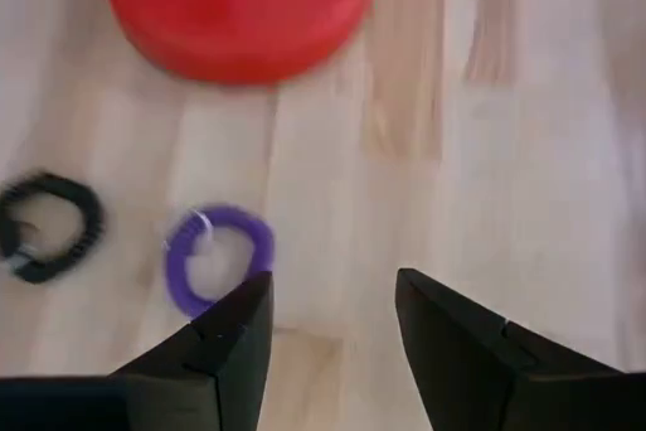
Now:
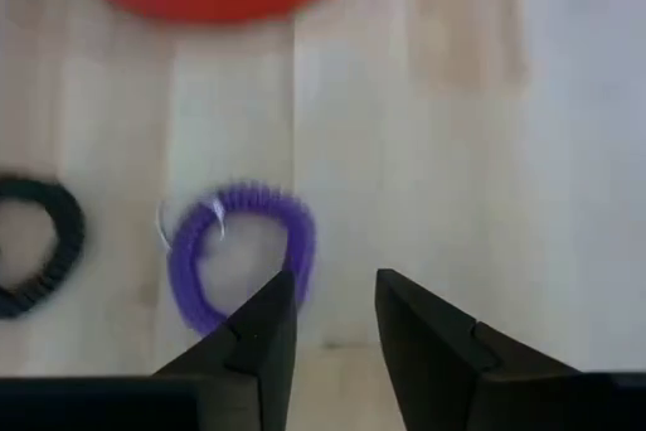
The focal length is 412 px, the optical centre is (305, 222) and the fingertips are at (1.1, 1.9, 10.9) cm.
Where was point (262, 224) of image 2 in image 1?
[236, 238]
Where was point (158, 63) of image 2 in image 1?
[171, 108]
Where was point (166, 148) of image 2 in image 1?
[172, 171]
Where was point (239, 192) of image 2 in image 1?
[223, 211]
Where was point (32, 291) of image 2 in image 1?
[58, 265]
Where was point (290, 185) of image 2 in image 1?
[261, 211]
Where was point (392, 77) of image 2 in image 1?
[346, 144]
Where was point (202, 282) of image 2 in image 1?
[188, 275]
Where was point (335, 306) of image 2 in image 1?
[283, 302]
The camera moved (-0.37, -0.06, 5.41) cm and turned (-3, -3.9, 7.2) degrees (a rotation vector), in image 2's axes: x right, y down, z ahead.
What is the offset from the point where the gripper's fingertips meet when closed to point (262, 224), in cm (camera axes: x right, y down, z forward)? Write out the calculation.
Match in image 1: (236, 238)
Lens distortion: small
Corrected for the turn = (236, 238) rotated by (3, 3.9, -7.2) degrees = (266, 223)
Shift in x = 266 − 262 = 4 px, too small to triangulate
Depth ≈ 14.1 cm
Right of the camera = (x − centre x) × depth ÷ focal length = (262 − 305) × 14.1 ÷ 412 = -1.5 cm
Down from the camera = (y − centre y) × depth ÷ focal length = (224 − 222) × 14.1 ÷ 412 = 0.1 cm
From the fingertips = (right, down, depth) − fingertips = (-1.5, 0.1, 14.1) − (1.1, 1.9, 10.9) = (-2.6, -1.8, 3.2) cm
Between the fingers? no
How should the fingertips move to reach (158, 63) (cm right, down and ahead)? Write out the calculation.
Match in image 1: (171, 108)
Lens distortion: small
Corrected for the turn = (171, 108) rotated by (3, 3.9, -7.2) degrees = (185, 103)
Shift in y = 103 − 63 = 40 px
Pixels from centre = 103 − 222 = -119 px
Depth = (focal length × move down − pixels from centre × move ahead) ÷ shift = (412 × (-0.06) − (-119) × 5.41) ÷ 40 = (-24.72 − (-643.79)) ÷ 40 = 619.07 ÷ 40 = 15.5 cm
Right of the camera = (x − centre x) × depth ÷ focal length = (158 − 305) × 15.5 ÷ 412 = -5.5 cm
Down from the camera = (y − centre y) × depth ÷ focal length = (63 − 222) × 15.5 ÷ 412 = -6.0 cm
From the fingertips = (right, down, depth) − fingertips = (-5.5, -6.0, 15.5) − (1.1, 1.9, 10.9) = (-6.6, -7.9, 4.6) cm
Between the fingers? no
